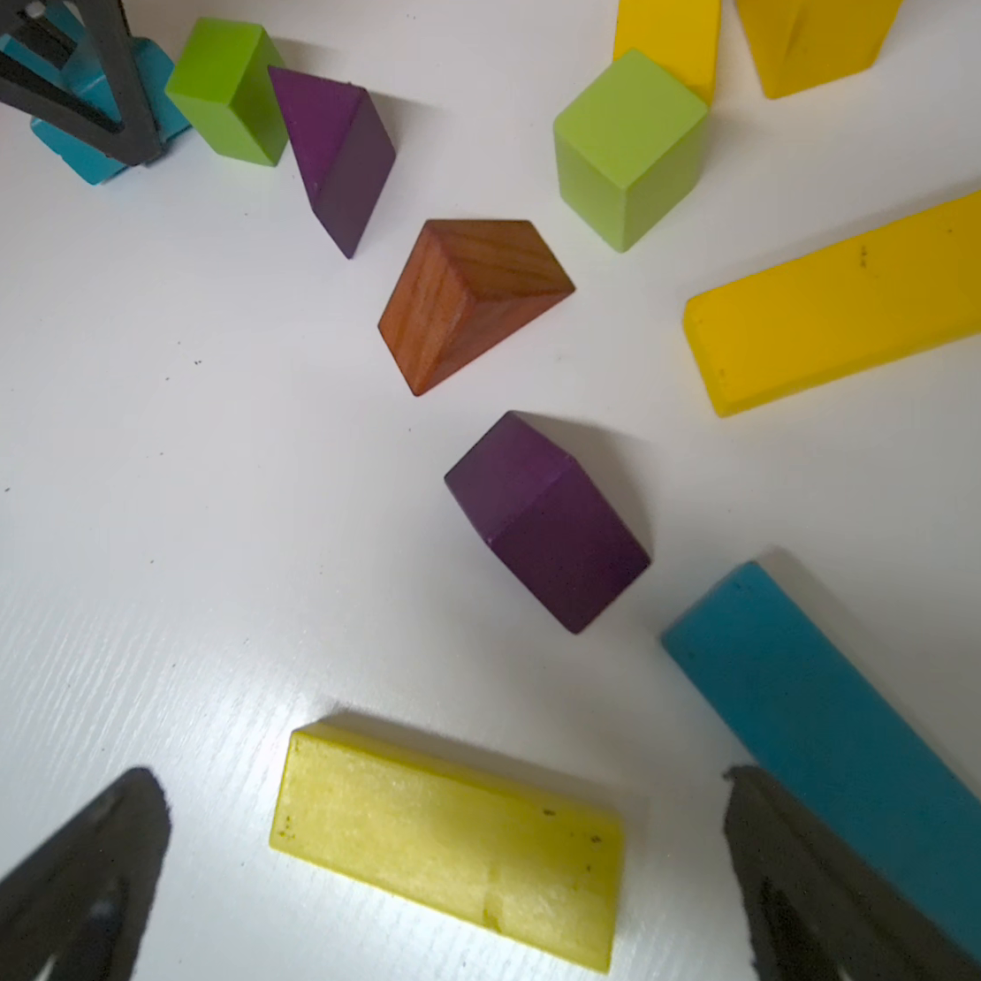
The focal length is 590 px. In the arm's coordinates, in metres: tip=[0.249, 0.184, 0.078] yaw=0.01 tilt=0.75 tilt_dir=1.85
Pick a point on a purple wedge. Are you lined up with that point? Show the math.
Purple wedge: pixel (547, 518)
Spot straight below the gripper: (502, 735)
Error right in the picture: about 0.017 m
Error up in the picture: about 0.051 m
Picture right, in the arm's axes = (cos(yaw), sin(yaw)) = (cos(0.01), sin(0.01)) = (1.000, 0.010)
Picture up, in the arm's axes = (-sin(yaw), cos(yaw)) = (-0.010, 1.000)
Move = error right * picture right + error up * picture up = 0.017 * (1.000, 0.010) + 0.051 * (-0.010, 1.000) = (0.016, 0.051) m
Target = tip + move = (0.249, 0.184) + (0.016, 0.051) = (0.265, 0.235) m
Length of the move = sqrt(0.016^2 + 0.051^2) = 0.053 m
Lined up (within 0.02 m)? 0.053 >= 0.02, so no
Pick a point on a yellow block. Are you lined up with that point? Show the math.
Yellow block: pixel (450, 845)
Spot straight below the gripper: (502, 735)
Error right in the picture: about -0.012 m
Error up in the picture: about -0.023 m
Picture right, in the arm's axes = (cos(yaw), sin(yaw)) = (cos(0.01), sin(0.01)) = (1.000, 0.010)
Picture up, in the arm's axes = (-sin(yaw), cos(yaw)) = (-0.010, 1.000)
Move = error right * picture right + error up * picture up = -0.012 * (1.000, 0.010) + (-0.023) * (-0.010, 1.000) = (-0.012, -0.023) m
Target = tip + move = (0.249, 0.184) + (-0.012, -0.023) = (0.237, 0.161) m
Length of the move = sqrt((-0.012)^2 + (-0.023)^2) = 0.026 m
Lined up (within 0.02 m)? 0.026 >= 0.02, so no
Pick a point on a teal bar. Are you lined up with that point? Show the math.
Teal bar: pixel (874, 772)
Spot straight below the gripper: (502, 735)
Error right in the picture: about 0.084 m
Error up in the picture: about -0.002 m
Picture right, in the arm's axes = (cos(yaw), sin(yaw)) = (cos(0.01), sin(0.01)) = (1.000, 0.010)
Picture up, in the arm's axes = (-sin(yaw), cos(yaw)) = (-0.010, 1.000)
Move = error right * picture right + error up * picture up = 0.084 * (1.000, 0.010) + (-0.002) * (-0.010, 1.000) = (0.084, -0.001) m
Target = tip + move = (0.249, 0.184) + (0.084, -0.001) = (0.333, 0.183) m
Length of the move = sqrt(0.084^2 + (-0.001)^2) = 0.084 m
Lined up (within 0.02 m)? 0.084 >= 0.02, so no
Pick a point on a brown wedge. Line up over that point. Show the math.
Brown wedge: pixel (467, 301)
Spot straight below the gripper: (502, 735)
Error right in the picture: about -0.003 m
Error up in the picture: about 0.106 m
Picture right, in the arm's axes = (cos(yaw), sin(yaw)) = (cos(0.01), sin(0.01)) = (1.000, 0.010)
Picture up, in the arm's axes = (-sin(yaw), cos(yaw)) = (-0.010, 1.000)
Move = error right * picture right + error up * picture up = -0.003 * (1.000, 0.010) + 0.106 * (-0.010, 1.000) = (-0.004, 0.106) m
Target = tip + move = (0.249, 0.184) + (-0.004, 0.106) = (0.245, 0.290) m
Length of the move = sqrt((-0.004)^2 + 0.106^2) = 0.106 m
Already lined up (within 0.02 m)? 0.106 >= 0.02, so no
